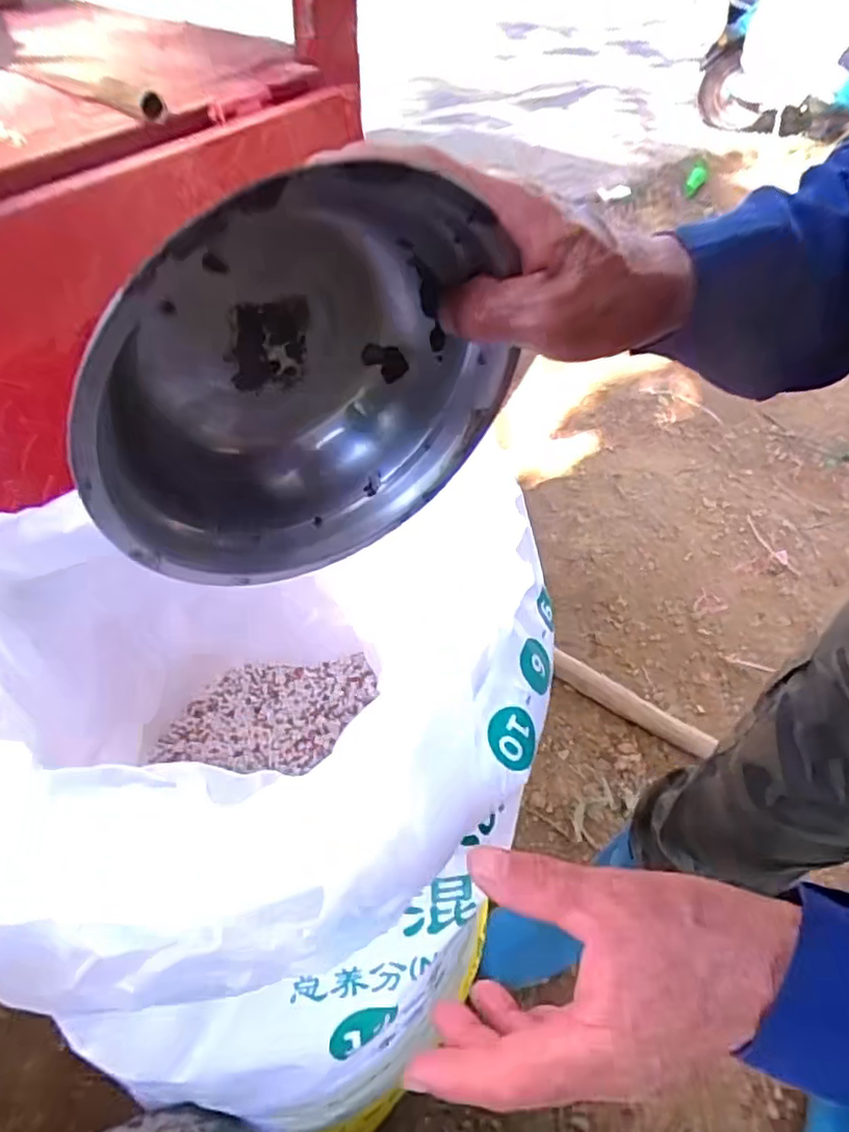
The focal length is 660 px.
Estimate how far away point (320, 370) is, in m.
0.241
